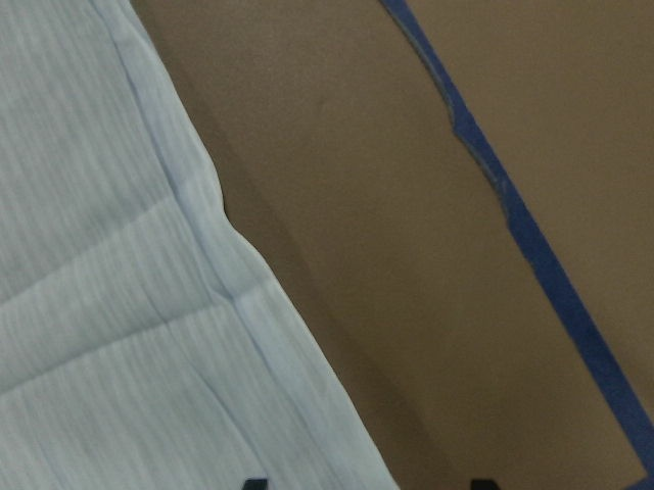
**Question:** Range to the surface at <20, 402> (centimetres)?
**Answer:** Depth: 16.3 cm.

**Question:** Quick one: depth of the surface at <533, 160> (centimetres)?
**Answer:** About 17.0 cm from the camera.

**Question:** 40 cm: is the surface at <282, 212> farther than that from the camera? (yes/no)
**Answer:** no

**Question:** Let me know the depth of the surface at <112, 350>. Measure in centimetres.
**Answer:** Its depth is about 16.5 cm.

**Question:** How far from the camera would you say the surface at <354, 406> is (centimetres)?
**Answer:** Somewhere near 15.9 cm.

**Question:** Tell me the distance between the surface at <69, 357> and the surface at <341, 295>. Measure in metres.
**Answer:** 0.098 m or so.

